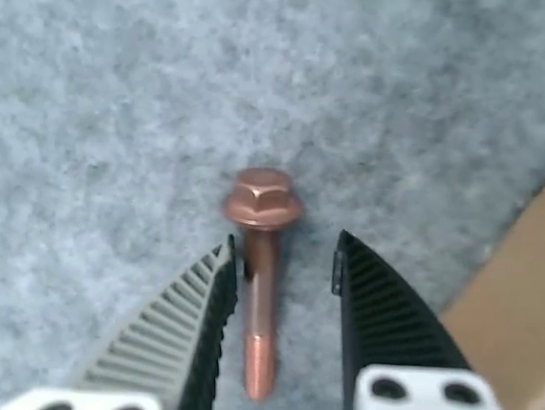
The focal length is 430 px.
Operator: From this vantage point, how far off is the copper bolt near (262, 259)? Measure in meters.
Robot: 0.115 meters
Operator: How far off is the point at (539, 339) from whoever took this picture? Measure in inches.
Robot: 4.1 inches
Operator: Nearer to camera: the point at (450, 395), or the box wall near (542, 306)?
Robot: the point at (450, 395)
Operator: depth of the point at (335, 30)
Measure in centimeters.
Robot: 9.7 centimeters
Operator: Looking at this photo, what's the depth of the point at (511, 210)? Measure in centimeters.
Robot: 12.1 centimeters
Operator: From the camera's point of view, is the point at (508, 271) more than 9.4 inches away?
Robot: no
